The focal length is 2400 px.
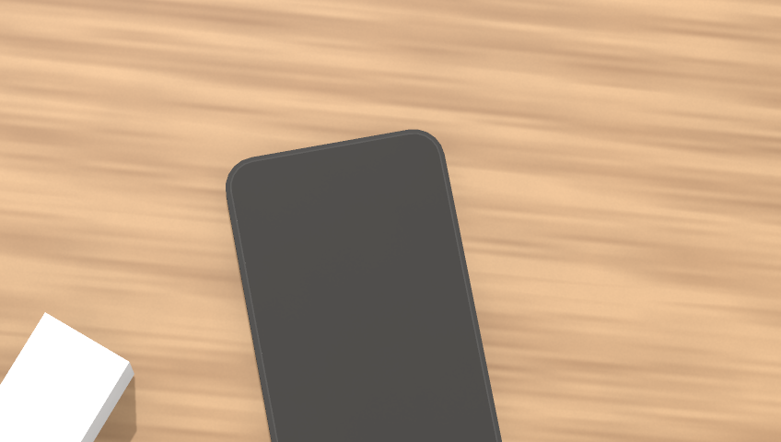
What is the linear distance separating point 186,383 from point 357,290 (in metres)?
0.064

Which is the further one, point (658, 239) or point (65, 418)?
point (658, 239)

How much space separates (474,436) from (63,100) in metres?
0.176

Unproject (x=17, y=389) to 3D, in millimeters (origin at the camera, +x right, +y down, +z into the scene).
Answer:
(-116, 52, 742)

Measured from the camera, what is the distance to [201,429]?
779 millimetres

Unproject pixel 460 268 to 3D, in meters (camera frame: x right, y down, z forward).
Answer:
(0.023, 0.016, 0.785)

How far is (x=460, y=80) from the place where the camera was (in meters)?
0.805

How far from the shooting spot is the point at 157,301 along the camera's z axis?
2.578ft

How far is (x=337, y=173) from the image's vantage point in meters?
0.788

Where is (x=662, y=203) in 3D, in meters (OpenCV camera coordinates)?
(0.091, -0.006, 0.801)

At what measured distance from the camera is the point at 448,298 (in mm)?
783

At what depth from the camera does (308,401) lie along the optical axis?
775mm

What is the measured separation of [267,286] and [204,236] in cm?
2.9

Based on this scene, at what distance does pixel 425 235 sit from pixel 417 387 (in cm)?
5.0

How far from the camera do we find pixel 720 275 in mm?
798

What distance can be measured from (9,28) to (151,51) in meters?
0.048

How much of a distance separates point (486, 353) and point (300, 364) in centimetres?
6.2

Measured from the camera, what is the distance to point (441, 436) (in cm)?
77.5

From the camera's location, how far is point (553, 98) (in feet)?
2.643
